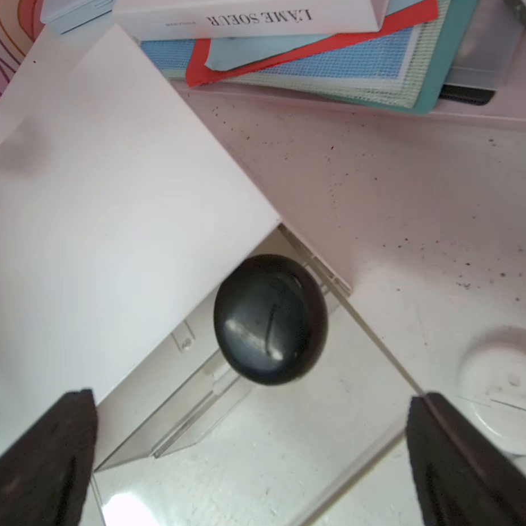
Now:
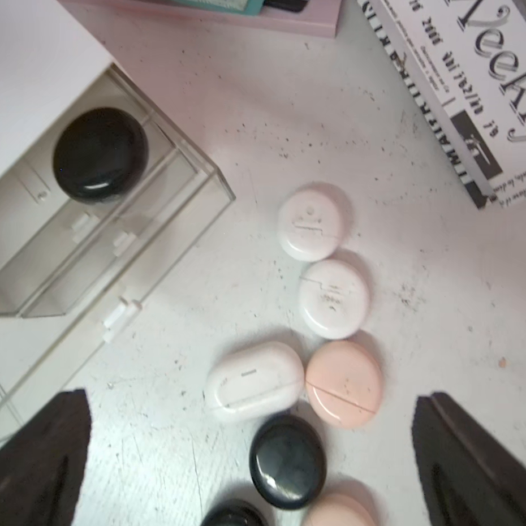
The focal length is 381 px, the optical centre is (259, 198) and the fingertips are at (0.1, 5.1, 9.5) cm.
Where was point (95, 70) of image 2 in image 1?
[261, 229]
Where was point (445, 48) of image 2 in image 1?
out of view
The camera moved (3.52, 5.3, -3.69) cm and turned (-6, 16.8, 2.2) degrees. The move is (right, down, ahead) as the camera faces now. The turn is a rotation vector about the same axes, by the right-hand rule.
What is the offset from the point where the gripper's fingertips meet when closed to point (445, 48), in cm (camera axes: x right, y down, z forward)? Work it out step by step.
Same point in image 1: out of view, so can't triangulate
Depth ≈ 25.0 cm
Right of the camera ≈ 12.3 cm
Down from the camera ≈ -9.2 cm
Offset = (right, down, depth) - fingertips = (12.3, -9.2, 25.0) - (0.1, 5.1, 9.5) = (12.2, -14.3, 15.5) cm
Would the fingertips close on that exact spot? no
